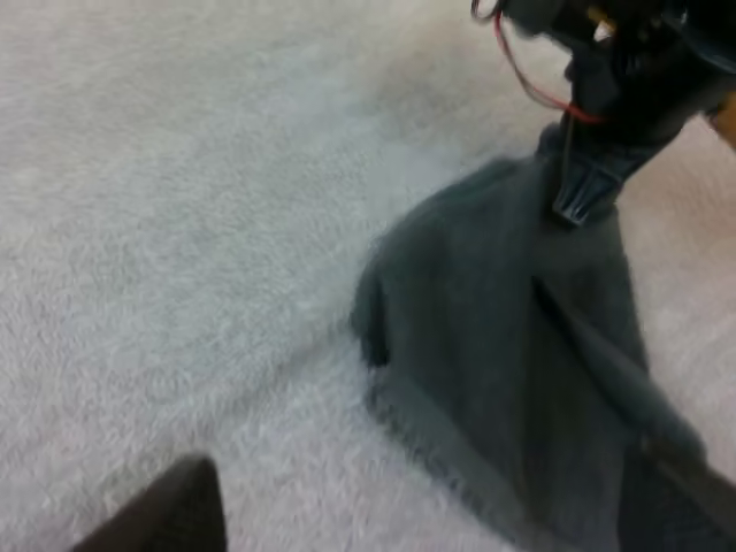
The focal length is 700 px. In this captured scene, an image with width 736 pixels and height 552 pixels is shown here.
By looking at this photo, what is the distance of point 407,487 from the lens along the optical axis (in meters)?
0.352

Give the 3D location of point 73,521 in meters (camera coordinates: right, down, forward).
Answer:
(-0.132, 0.100, 0.301)

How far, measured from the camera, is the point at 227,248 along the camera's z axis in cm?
36.9

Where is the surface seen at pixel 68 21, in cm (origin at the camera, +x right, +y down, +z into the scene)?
(-17.1, -14.5, 38.4)

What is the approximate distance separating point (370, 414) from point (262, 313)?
77 millimetres

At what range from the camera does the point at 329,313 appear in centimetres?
37.7

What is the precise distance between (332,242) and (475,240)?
81 mm

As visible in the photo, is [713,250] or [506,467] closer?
[506,467]

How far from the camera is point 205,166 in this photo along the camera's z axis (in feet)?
1.253

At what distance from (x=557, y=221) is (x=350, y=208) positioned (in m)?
0.126

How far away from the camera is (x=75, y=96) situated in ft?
1.210

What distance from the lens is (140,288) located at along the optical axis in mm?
343

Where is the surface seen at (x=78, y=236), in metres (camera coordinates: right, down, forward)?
(-0.147, -0.025, 0.341)

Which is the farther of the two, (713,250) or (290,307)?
(713,250)

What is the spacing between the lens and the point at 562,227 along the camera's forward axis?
1.406 feet

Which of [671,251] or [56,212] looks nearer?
[56,212]

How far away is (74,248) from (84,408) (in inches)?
3.06

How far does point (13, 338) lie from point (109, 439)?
0.204ft

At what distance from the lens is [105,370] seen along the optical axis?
1.063 feet

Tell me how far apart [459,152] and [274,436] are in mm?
222

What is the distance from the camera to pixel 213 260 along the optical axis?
0.363m
